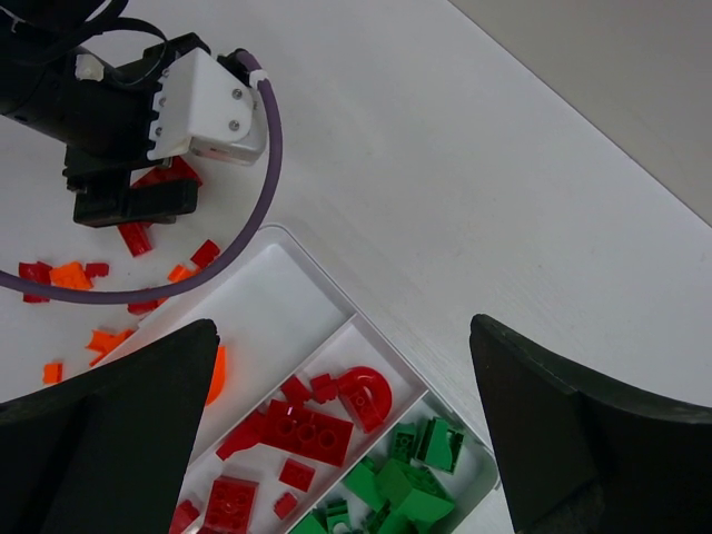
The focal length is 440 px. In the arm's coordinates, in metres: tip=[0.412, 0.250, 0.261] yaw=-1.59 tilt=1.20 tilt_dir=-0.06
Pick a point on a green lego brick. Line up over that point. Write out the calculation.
Green lego brick: pixel (359, 481)
Going straight down, the gripper lands at: (326, 378)
Offset right in the picture ≈ 0.024 m
Offset up in the picture ≈ -0.074 m
Picture right, in the arm's axes = (cos(yaw), sin(yaw)) = (cos(-1.59), sin(-1.59)) = (-0.019, -1.000)
Picture up, in the arm's axes = (-sin(yaw), cos(yaw)) = (1.000, -0.019)
Move = offset right × picture right + offset up × picture up = 0.024 × (-0.019, -1.000) + (-0.074) × (1.000, -0.019) = (-0.074, -0.023) m
New position = tip + move = (0.412, 0.250) + (-0.074, -0.023) = (0.338, 0.227) m
Length of the move = √((-0.074)² + (-0.023)²) = 0.077 m
Lined up before the move (within 0.02 m)? 0.077 ≥ 0.02, so no
